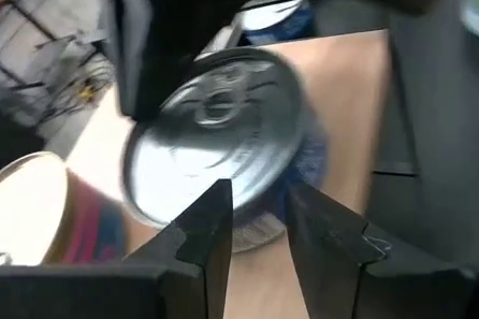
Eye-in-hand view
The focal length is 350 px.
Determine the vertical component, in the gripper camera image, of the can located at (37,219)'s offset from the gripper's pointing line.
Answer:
It's 3.1 cm down.
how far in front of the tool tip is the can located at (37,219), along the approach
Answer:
Something like 3.0 cm.
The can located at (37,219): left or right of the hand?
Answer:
Easy: left.
